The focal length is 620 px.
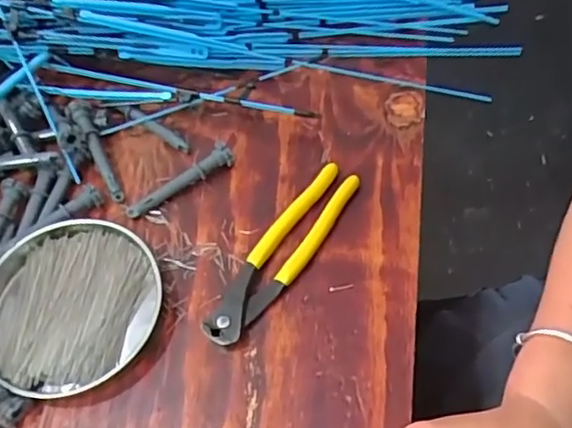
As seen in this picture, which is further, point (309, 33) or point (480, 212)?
point (480, 212)

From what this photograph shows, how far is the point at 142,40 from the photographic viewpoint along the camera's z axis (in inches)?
20.86

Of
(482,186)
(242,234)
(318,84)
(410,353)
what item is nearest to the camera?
(410,353)

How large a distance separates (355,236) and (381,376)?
108mm

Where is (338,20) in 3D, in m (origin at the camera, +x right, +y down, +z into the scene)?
(0.049, -0.181, 0.579)

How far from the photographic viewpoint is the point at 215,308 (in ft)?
1.480

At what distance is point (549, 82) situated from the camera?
1.722m

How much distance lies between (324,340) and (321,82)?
9.23 inches

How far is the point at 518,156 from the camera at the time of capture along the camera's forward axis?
1389 mm

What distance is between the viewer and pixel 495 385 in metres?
0.540

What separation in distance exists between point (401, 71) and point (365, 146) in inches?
3.53

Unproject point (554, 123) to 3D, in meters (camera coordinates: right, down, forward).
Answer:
(0.622, -0.210, 1.436)

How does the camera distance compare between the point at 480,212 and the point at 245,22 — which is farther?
the point at 480,212

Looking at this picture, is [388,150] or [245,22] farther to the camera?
[245,22]

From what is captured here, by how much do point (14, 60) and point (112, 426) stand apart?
0.325 m

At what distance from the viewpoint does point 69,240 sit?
19.01 inches

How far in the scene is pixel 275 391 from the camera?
0.422m

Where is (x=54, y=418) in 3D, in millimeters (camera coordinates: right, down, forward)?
(-160, 141, 430)

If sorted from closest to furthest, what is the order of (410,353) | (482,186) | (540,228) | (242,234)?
(410,353)
(242,234)
(540,228)
(482,186)

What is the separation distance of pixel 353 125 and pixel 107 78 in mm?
218

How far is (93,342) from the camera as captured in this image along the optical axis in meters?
0.434

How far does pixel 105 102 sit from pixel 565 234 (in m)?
0.379

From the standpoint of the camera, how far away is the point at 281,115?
1.731 ft
